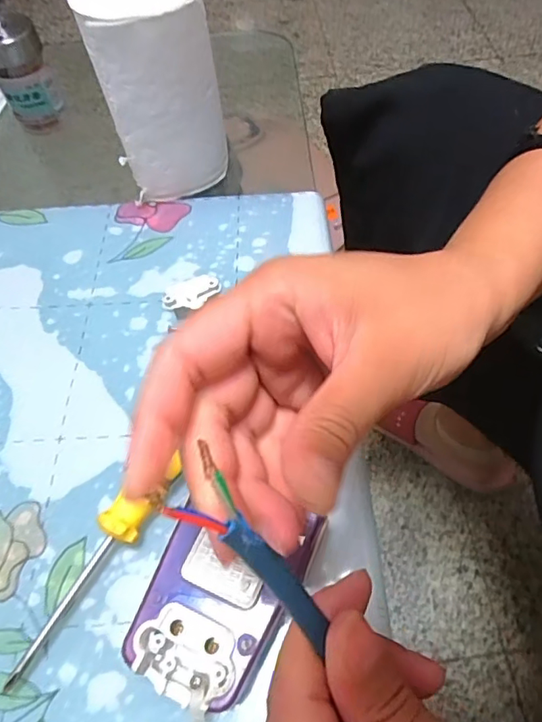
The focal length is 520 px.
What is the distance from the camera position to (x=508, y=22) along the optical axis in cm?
136.9

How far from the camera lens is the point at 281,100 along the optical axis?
1261 mm

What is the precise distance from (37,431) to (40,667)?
0.12 metres

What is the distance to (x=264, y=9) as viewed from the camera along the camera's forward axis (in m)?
1.56

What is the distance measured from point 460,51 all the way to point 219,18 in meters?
0.71

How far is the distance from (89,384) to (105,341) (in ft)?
0.10

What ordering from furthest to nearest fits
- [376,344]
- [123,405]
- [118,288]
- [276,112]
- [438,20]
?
[438,20] → [276,112] → [118,288] → [123,405] → [376,344]

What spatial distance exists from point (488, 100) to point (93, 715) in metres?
0.42

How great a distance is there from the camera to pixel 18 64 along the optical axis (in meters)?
0.41

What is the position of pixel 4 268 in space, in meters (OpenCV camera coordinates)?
(-0.189, -0.067, 0.378)

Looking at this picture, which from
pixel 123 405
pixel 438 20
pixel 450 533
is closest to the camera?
pixel 123 405

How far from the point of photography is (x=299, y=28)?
4.895 feet

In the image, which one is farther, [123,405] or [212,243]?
[212,243]

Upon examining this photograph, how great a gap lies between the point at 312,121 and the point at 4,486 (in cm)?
114.5

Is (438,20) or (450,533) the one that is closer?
(450,533)

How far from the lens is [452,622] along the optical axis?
0.63m

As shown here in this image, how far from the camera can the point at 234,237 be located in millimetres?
377

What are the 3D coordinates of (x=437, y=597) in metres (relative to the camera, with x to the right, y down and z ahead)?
(0.210, 0.297, 0.646)

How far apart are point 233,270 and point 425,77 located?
19.0cm

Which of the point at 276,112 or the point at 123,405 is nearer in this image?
the point at 123,405

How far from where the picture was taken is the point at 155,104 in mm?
337

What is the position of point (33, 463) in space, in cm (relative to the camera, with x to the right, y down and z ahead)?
(-13.3, 5.7, 29.9)

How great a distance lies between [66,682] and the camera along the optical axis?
0.24 meters
